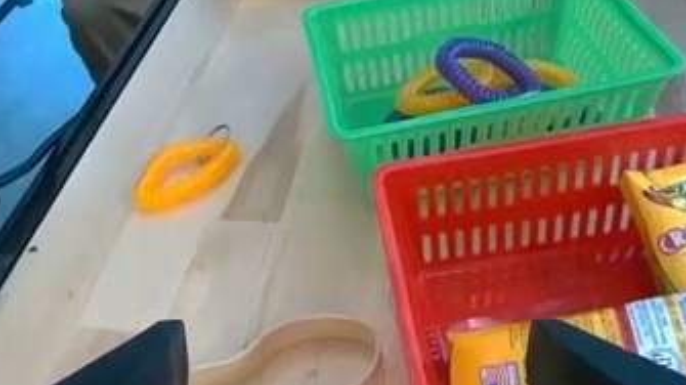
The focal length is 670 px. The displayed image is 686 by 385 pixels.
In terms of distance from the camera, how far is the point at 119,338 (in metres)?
0.288

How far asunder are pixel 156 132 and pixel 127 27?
730mm

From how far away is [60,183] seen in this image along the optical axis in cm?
37.0

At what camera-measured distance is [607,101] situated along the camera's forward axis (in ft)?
0.952

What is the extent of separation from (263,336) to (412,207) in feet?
0.265

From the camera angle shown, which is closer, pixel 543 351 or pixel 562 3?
pixel 543 351

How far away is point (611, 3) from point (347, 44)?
0.133 m

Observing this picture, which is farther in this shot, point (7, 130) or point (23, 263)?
point (7, 130)

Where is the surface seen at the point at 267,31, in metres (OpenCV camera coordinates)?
(-0.052, -0.109, 0.458)

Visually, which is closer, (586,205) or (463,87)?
(586,205)

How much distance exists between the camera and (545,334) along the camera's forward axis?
10.1 cm

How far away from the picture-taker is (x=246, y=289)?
0.300 meters

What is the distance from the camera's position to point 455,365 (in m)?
0.240

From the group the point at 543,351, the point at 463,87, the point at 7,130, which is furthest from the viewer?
the point at 7,130

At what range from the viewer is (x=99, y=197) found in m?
0.358

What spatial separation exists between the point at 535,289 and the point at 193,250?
0.159 meters

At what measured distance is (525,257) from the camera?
290 mm

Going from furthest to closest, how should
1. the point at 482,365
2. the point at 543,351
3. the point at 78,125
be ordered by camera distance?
the point at 78,125
the point at 482,365
the point at 543,351

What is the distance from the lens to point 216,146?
0.366 metres

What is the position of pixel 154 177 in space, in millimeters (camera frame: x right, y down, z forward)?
(-101, -8, 352)

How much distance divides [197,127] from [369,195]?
0.129 m

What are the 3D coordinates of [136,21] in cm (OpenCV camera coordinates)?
(-32.6, -26.9, 104.2)

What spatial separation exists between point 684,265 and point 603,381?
0.177 meters
